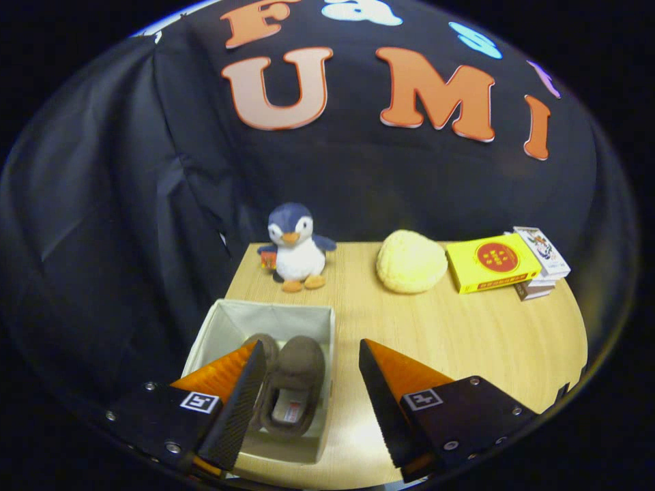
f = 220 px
the plush blue-and-white penguin at <296, 247> distance from viewpoint:
505 mm
point <353, 107> distance from viewpoint:
506 mm
the round pale-yellow bun-shaped cushion at <412, 262> distance from viewpoint:
468 mm
the open cream fabric storage box at <269, 315> distance from viewpoint:
331 mm
the pale wooden tabletop at <470, 341> distance from viewpoint:
380 mm
the red disc at <492, 262> distance from viewpoint:
500 mm
